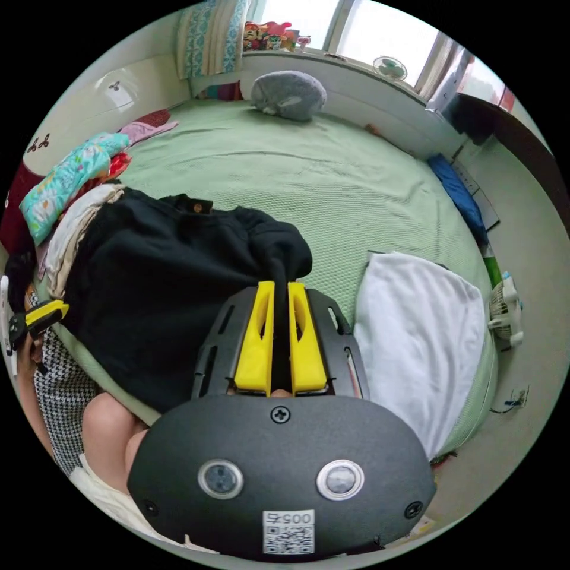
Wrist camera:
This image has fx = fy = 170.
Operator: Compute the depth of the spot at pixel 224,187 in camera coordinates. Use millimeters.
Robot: About 361 millimeters from the camera.
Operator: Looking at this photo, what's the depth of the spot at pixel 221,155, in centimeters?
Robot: Somewhere near 42.0 centimeters.
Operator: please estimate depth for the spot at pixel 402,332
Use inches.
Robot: Approximately 7.8 inches.
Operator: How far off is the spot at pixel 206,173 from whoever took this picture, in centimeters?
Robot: 37.9 centimeters from the camera.
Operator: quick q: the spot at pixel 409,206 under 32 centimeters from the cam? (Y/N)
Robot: N
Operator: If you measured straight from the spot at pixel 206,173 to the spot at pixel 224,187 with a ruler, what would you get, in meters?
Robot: It comes to 0.106 meters.
